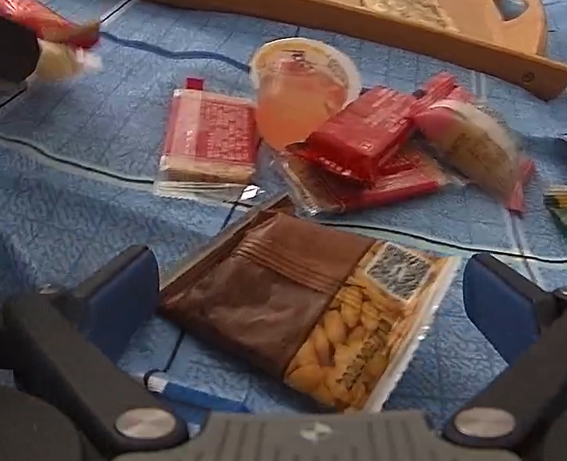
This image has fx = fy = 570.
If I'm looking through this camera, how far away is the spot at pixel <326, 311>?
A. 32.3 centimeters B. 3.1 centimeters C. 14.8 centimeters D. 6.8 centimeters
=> C. 14.8 centimeters
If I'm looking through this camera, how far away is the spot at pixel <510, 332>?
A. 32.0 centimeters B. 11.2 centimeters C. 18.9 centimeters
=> B. 11.2 centimeters
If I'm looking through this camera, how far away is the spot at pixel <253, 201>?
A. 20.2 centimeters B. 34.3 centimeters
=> A. 20.2 centimeters
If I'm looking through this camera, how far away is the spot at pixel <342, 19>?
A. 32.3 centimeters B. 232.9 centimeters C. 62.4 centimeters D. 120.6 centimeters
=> A. 32.3 centimeters
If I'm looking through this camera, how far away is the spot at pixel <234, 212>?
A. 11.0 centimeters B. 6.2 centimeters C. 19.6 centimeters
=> C. 19.6 centimeters
